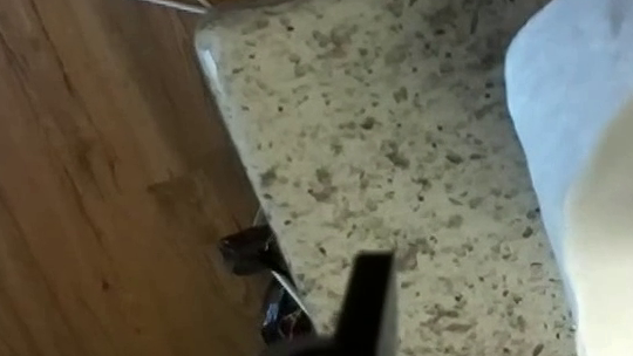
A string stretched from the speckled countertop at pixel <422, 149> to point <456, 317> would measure 0.2 feet.
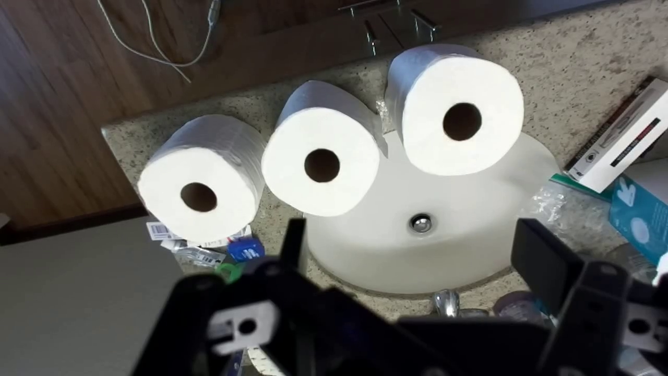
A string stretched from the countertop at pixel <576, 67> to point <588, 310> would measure 1.7 feet.
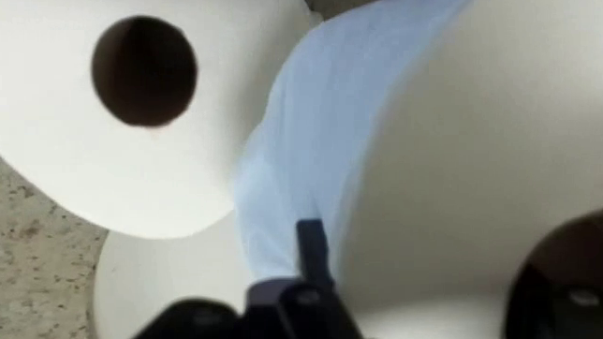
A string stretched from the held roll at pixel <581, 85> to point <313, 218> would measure 0.2 feet.
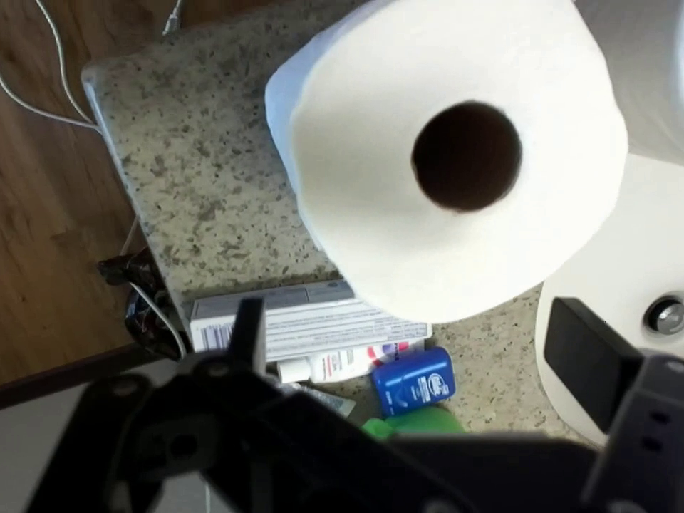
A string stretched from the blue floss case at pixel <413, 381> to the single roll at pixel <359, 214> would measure 0.6 feet.
